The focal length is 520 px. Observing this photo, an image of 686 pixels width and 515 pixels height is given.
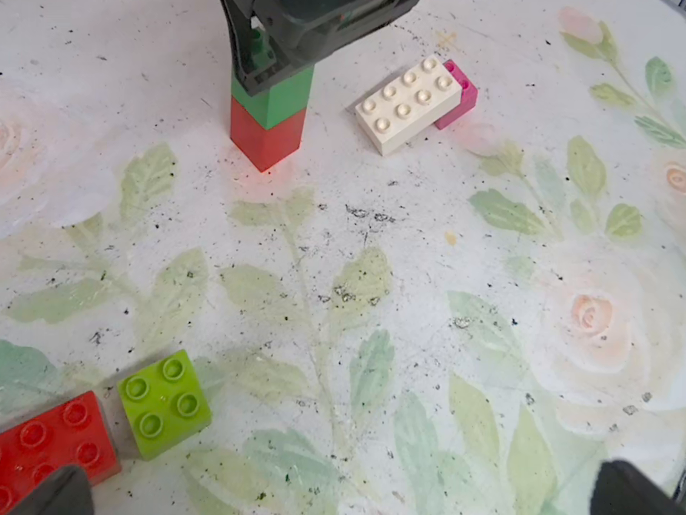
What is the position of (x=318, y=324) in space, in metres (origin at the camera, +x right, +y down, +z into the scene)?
(-0.013, 0.031, 0.278)

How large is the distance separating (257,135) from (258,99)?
0.025 m

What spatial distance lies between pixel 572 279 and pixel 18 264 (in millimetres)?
309

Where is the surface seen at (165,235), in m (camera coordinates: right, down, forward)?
(-0.096, -0.012, 0.282)

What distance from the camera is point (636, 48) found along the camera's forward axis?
1.458 ft

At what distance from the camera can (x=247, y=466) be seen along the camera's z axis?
0.244 m

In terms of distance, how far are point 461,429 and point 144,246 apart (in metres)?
0.186

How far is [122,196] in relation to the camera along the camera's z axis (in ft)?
0.943

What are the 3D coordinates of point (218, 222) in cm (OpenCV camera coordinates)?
(-7.0, -2.0, 29.2)

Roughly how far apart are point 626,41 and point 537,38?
9.3cm

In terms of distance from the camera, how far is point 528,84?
395 mm

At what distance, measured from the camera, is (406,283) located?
0.976 feet

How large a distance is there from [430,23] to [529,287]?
220 millimetres

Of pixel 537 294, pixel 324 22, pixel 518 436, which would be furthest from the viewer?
pixel 537 294

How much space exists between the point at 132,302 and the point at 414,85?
20.5 cm

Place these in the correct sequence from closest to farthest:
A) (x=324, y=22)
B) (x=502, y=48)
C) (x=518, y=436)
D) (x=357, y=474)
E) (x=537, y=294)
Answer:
(x=324, y=22), (x=357, y=474), (x=518, y=436), (x=537, y=294), (x=502, y=48)

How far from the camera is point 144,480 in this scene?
0.234 m

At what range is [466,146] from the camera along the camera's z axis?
352 millimetres

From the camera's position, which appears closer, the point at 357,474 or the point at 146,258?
the point at 357,474

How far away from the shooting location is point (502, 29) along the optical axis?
420 millimetres

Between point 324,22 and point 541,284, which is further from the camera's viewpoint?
point 541,284

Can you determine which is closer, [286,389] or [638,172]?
[286,389]

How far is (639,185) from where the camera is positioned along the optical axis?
1.210ft
